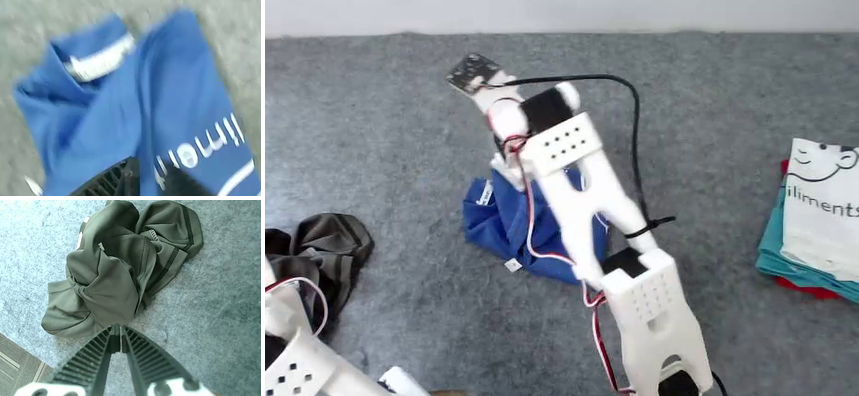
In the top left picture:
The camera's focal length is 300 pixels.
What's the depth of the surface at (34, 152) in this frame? 8.1 inches
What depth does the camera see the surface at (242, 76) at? 7.7 inches
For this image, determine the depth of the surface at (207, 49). 7.2 inches
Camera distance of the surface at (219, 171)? 7.2 inches
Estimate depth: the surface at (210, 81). 7.1 inches
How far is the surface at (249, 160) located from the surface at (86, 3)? 5.6 inches
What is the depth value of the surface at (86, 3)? 7.5 inches
